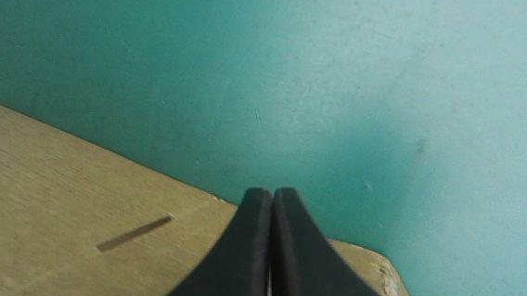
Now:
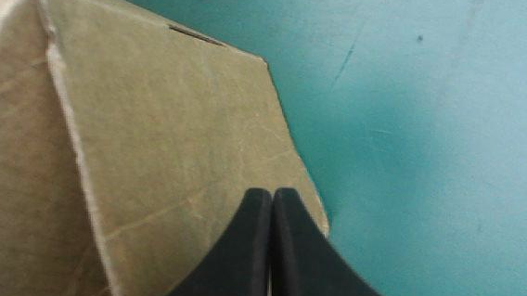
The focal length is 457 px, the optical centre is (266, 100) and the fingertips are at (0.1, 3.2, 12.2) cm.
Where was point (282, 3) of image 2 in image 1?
[238, 144]
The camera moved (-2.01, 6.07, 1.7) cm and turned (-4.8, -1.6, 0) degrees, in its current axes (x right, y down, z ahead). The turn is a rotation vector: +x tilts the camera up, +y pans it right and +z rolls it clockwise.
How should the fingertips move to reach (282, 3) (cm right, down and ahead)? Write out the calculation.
Match in image 1: (238, 144)
Lens distortion: small
Corrected for the turn = (238, 144) rotated by (4.8, 1.6, 0) degrees = (251, 106)
Disparity in y = 106 − 3 = 103 px
Pixels from centre = 106 − 100 = 6 px
Depth = (focal length × move down − pixels from centre × move ahead) / disparity = (457 × 6.07 − 6 × 1.7) / 103 = (2773.99 − 10.2) / 103 = 2763.79 / 103 = 26.8 cm
Right of the camera = (x − centre x) × depth / focal length = (282 − 266) × 26.8 / 457 = 0.9 cm
Down from the camera = (y − centre y) × depth / focal length = (3 − 100) × 26.8 / 457 = -5.7 cm
Offset = (right, down, depth) − fingertips = (0.9, -5.7, 26.8) − (0.1, 3.2, 12.2) = (0.8, -8.9, 14.6) cm
Is that point where the fingertips would close? no
